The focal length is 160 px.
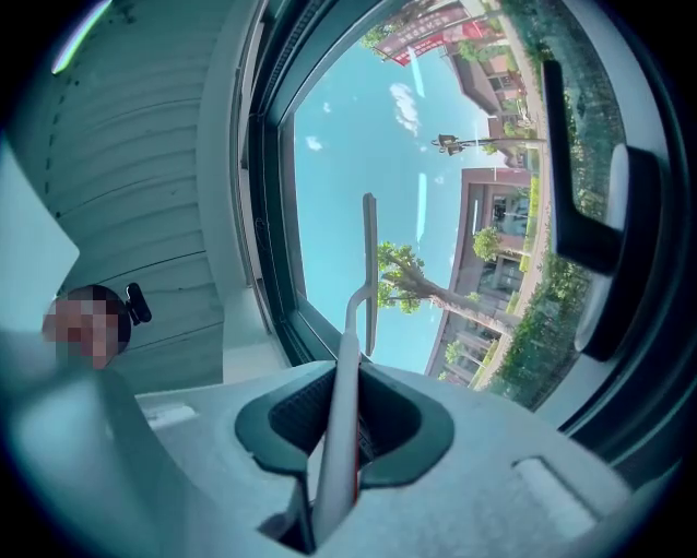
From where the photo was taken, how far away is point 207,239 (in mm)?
1068

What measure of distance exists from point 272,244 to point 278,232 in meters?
0.046

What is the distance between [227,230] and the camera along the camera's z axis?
1.033m

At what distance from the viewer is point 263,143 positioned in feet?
1.353

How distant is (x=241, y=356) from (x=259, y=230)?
1.483 feet

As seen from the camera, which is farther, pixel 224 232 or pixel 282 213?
pixel 224 232

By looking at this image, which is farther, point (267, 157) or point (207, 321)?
point (207, 321)

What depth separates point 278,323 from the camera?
63.4 cm

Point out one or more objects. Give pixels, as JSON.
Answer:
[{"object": "blade", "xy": [370, 263]}, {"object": "handle", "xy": [345, 405]}]

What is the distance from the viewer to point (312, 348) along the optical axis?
46.8 centimetres

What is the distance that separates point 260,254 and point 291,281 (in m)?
0.159

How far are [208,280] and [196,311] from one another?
13.14 inches

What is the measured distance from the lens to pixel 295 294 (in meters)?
0.682

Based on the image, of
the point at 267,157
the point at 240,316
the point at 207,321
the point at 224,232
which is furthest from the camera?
the point at 207,321

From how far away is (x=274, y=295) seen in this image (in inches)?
23.34

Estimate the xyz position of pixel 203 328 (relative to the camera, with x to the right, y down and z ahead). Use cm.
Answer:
(-138.9, 46.5, 126.0)

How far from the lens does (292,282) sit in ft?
2.119

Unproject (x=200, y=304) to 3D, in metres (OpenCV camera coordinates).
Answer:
(-1.344, 0.222, 1.206)
